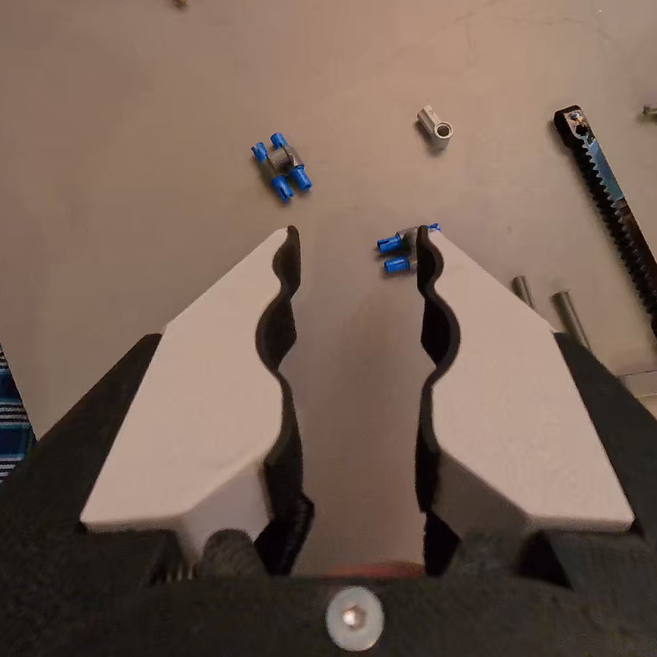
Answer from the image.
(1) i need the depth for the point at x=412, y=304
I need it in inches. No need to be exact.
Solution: 7 inches
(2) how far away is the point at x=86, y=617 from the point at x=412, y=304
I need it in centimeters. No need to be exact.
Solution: 14 centimeters
